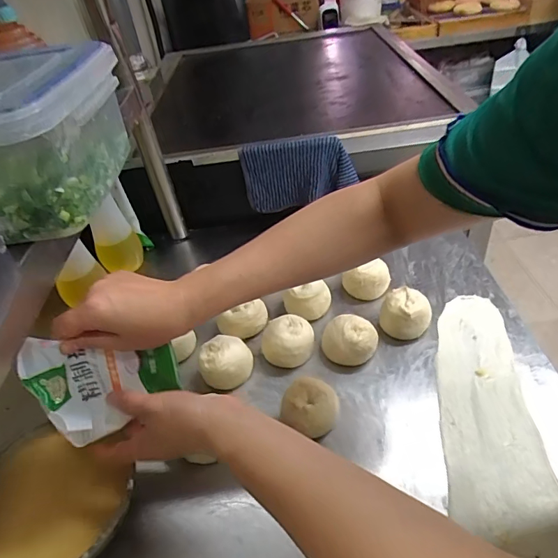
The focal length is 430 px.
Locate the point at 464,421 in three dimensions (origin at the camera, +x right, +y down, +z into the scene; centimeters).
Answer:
(21.3, 16.4, 49.8)

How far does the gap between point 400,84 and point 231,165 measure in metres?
0.659

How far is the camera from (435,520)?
24.5 cm

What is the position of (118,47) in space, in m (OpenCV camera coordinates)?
(-0.253, -0.366, 0.683)

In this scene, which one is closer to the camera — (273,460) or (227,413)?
(273,460)

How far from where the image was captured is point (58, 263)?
0.407m

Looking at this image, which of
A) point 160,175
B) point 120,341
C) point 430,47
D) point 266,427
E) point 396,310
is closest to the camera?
point 266,427

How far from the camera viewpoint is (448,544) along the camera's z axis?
23.0 centimetres

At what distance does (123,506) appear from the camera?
411 millimetres

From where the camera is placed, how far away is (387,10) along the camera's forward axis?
6.946 feet

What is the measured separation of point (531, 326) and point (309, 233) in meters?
1.598

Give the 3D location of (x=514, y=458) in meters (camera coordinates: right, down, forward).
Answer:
(0.249, 0.190, 0.457)

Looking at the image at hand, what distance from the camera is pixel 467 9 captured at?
1964 millimetres

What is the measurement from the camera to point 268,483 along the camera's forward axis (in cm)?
29.4

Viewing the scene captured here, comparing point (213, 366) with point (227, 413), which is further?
point (213, 366)

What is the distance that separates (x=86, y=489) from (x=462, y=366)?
0.454m

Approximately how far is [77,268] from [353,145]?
58.4 centimetres

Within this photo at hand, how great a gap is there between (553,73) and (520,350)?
1.363ft

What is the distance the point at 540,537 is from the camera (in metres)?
0.404

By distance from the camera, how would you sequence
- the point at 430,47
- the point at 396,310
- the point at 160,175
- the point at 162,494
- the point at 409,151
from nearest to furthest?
1. the point at 162,494
2. the point at 396,310
3. the point at 160,175
4. the point at 409,151
5. the point at 430,47

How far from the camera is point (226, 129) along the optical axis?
104.7 centimetres

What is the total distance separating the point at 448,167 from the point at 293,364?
33.6 cm
